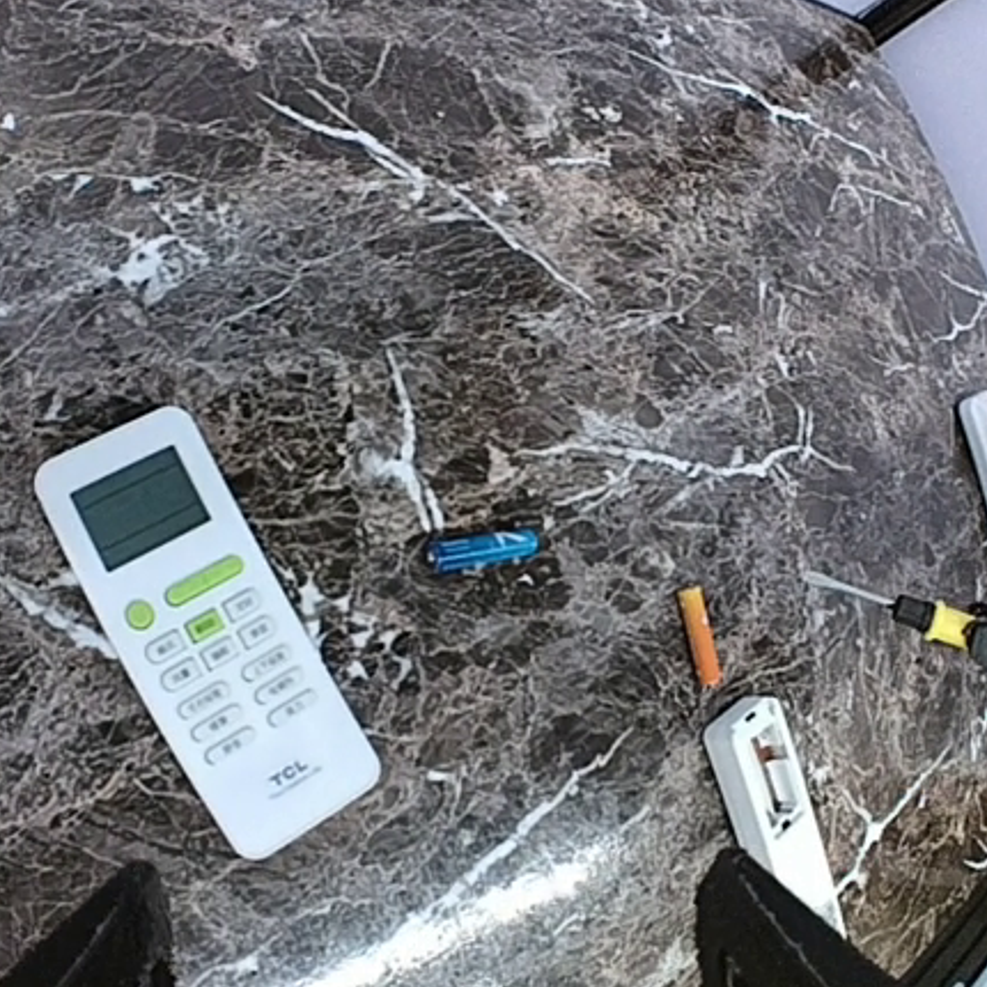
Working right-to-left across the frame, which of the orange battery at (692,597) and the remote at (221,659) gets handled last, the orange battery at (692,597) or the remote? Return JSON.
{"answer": "the remote"}
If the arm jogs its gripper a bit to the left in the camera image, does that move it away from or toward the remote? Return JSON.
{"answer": "toward"}
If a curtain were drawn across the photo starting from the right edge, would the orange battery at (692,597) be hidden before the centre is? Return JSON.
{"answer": "yes"}
